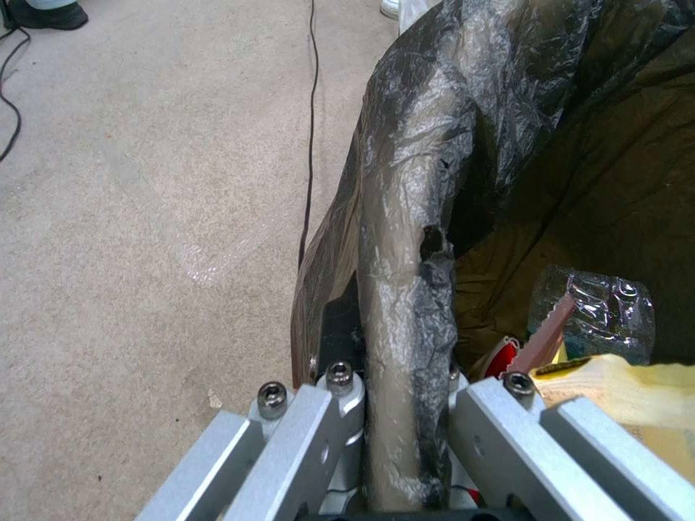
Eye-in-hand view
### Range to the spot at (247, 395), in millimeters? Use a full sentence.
Looking through the camera, the spot at (247, 395) is about 541 mm away.

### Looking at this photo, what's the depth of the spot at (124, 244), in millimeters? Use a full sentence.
The image puts the spot at (124, 244) at a depth of 682 mm.

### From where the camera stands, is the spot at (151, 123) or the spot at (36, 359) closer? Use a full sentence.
In the depth comparison of the spot at (151, 123) and the spot at (36, 359), the closer one is the spot at (36, 359).

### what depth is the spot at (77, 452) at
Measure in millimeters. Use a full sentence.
The estimated depth of the spot at (77, 452) from the camera is 492 mm.

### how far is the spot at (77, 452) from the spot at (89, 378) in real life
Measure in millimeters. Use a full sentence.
The actual distance between the spot at (89, 378) and the spot at (77, 452) is close to 87 mm.

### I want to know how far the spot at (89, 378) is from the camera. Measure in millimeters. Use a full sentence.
The distance between the lens and the spot at (89, 378) is 546 mm.

